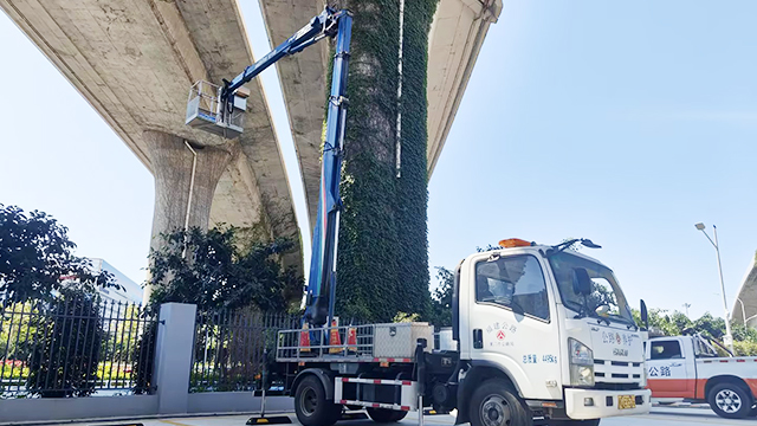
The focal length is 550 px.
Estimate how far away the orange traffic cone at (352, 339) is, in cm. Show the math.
Edges: (351, 326), (352, 351)
Actual size ~ 37.8 cm
Size in pixels = sqrt((352 - 351)**2 + (351 - 326)**2) = 25 px
Depth = focal length * actual size / size in pixels = 550 * 37.8 / 25 = 831.6 cm
